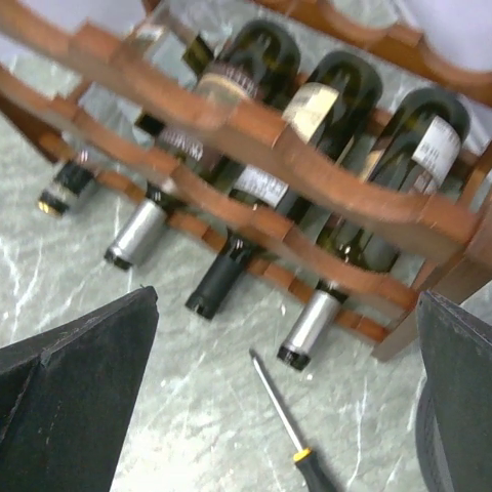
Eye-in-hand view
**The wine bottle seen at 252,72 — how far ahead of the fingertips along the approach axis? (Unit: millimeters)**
332

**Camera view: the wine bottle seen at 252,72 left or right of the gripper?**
left

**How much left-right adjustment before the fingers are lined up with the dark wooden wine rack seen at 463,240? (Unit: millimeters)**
right: 70

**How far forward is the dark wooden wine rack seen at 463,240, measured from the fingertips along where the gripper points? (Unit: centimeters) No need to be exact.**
3

